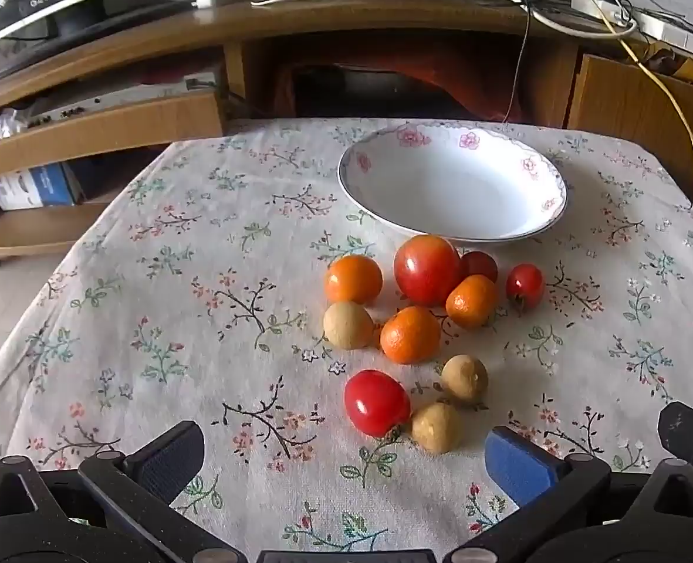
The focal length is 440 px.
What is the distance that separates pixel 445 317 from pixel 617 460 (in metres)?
0.137

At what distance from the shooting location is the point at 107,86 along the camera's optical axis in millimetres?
505

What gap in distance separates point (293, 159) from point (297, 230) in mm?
123

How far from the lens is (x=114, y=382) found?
9.19 inches

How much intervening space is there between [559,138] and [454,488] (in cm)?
41.1

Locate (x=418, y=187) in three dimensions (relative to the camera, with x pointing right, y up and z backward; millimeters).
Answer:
(61, 80, -364)

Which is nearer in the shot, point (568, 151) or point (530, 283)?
point (530, 283)

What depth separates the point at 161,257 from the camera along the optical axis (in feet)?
1.031

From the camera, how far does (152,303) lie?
278 mm

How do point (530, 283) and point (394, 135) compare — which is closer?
point (530, 283)

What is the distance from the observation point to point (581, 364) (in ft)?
0.769

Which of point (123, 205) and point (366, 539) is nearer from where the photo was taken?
point (366, 539)

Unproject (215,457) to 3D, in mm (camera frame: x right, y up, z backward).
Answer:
(-67, -88, -203)

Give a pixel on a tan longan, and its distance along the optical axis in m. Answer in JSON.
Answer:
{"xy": [437, 427], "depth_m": 0.193}

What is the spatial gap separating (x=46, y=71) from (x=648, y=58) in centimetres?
74.4

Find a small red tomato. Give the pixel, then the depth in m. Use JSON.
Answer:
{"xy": [377, 402], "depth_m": 0.201}

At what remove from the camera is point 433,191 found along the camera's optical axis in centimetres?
36.1

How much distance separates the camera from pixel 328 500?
0.187 meters

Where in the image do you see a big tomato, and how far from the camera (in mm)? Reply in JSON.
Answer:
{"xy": [426, 268], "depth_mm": 256}

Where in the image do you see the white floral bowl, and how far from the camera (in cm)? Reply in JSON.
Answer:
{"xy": [548, 209], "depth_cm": 31.2}

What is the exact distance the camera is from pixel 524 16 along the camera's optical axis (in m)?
0.405
